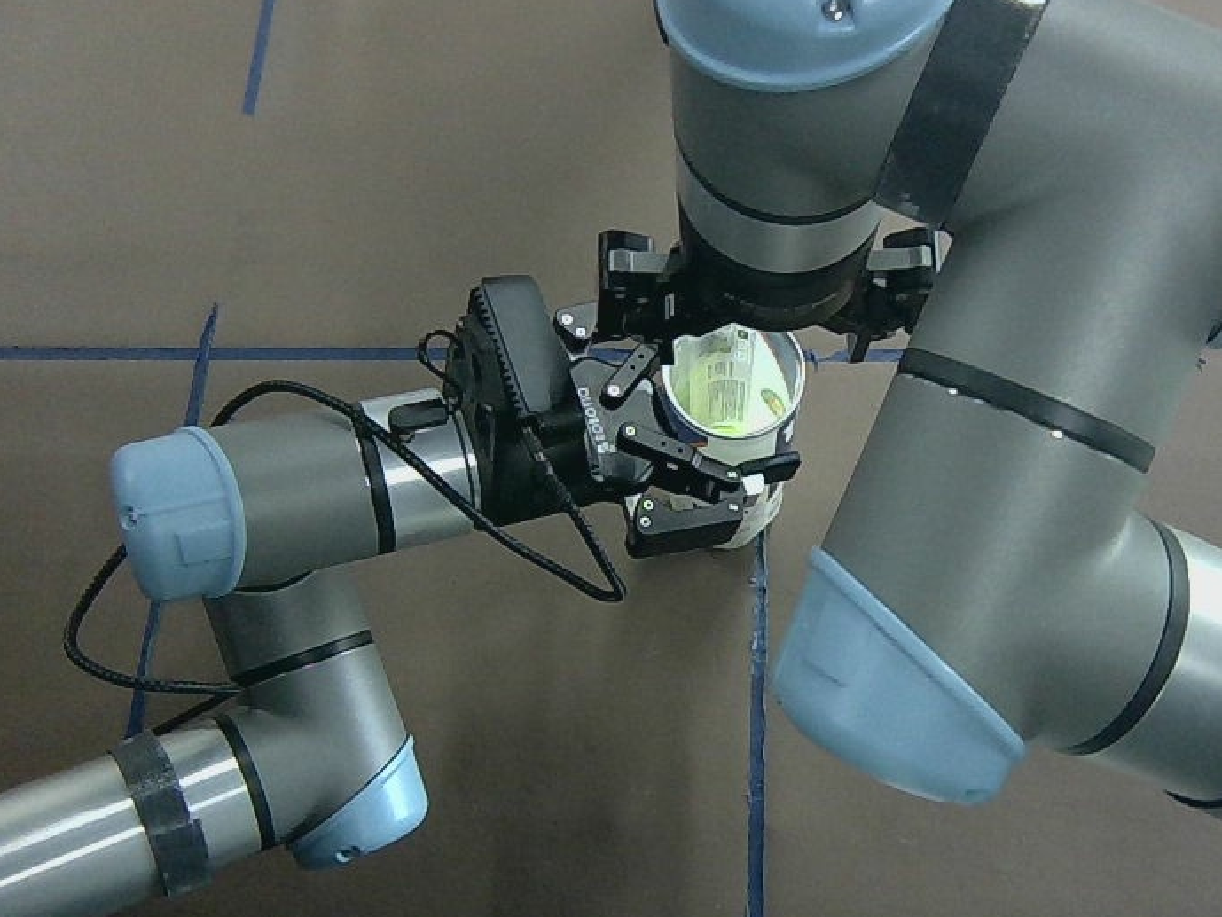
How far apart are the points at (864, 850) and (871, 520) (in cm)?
49.5
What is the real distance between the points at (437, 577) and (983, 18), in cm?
62.1
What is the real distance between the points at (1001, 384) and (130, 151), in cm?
88.3
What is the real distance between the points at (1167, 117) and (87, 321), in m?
0.846
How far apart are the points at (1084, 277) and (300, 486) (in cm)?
38.7
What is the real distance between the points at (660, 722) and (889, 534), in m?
0.507
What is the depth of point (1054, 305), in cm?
31.2
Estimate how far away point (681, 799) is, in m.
0.787
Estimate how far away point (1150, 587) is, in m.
0.334
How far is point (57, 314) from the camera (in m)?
0.902
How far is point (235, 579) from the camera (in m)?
0.563
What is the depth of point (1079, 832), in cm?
78.4
